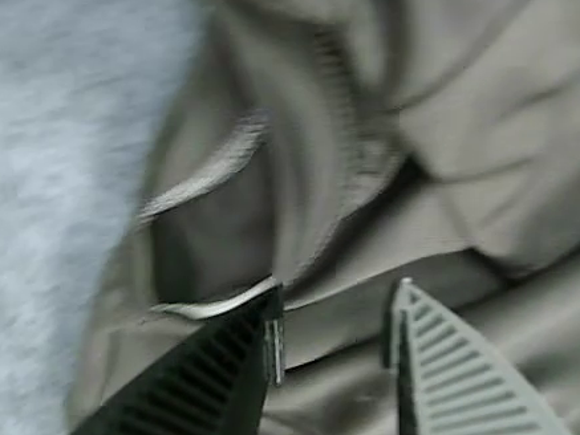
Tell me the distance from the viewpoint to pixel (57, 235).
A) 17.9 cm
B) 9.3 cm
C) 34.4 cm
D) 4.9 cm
A)
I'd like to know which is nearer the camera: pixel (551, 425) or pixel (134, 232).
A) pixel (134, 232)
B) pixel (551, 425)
B)
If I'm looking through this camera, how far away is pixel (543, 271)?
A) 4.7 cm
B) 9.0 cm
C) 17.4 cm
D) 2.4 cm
C)
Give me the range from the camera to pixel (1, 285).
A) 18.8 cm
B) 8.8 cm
A)
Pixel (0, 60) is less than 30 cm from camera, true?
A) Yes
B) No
A)
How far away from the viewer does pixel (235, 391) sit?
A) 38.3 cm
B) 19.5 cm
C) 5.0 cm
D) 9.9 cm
D)
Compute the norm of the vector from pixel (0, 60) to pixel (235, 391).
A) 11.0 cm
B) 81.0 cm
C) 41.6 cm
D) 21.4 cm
A)
